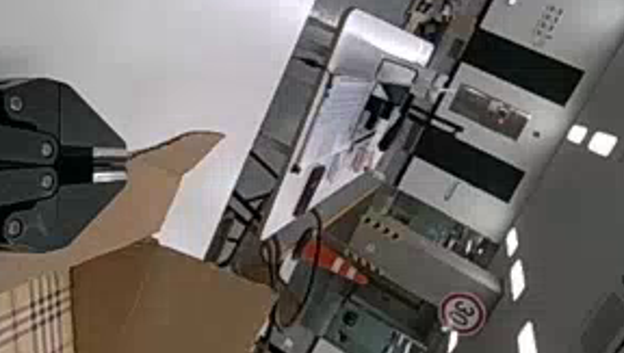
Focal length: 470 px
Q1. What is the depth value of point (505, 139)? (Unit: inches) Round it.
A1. 395 inches

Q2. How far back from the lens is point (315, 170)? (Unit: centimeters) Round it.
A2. 128 centimeters

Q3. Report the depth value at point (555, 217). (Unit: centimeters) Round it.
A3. 710 centimeters

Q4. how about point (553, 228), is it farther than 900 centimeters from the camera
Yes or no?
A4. no

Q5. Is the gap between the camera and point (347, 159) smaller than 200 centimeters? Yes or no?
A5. yes

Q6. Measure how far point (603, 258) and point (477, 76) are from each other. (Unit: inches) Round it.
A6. 248 inches

